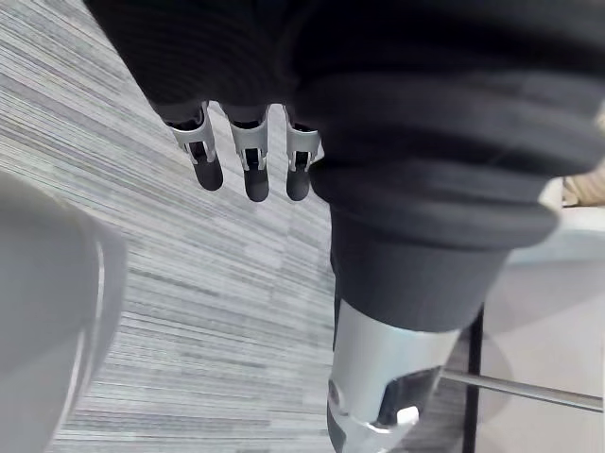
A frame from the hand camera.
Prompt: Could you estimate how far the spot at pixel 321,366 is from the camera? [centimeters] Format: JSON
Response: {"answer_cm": 81.9}

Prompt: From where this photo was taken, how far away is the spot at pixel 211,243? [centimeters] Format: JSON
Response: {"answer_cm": 64.1}

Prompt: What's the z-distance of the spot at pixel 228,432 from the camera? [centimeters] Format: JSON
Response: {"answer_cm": 63.0}

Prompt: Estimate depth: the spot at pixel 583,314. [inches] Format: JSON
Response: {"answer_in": 43.2}

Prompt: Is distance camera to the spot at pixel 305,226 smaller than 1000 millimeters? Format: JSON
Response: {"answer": true}

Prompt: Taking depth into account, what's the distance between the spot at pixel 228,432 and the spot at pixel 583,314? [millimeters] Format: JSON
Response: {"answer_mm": 1319}

